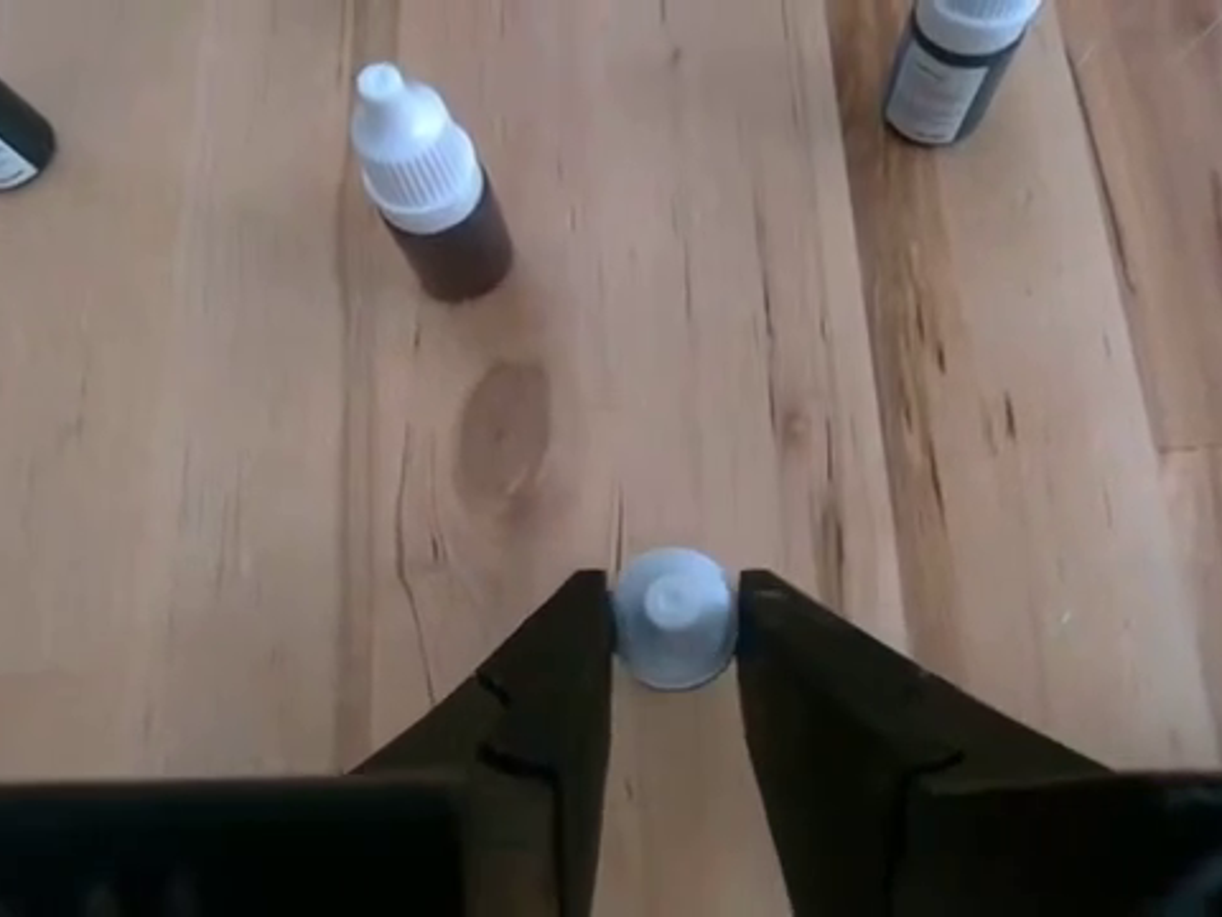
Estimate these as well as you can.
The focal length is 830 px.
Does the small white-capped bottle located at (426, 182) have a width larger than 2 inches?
no

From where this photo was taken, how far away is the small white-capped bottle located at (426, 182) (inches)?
around 5 inches

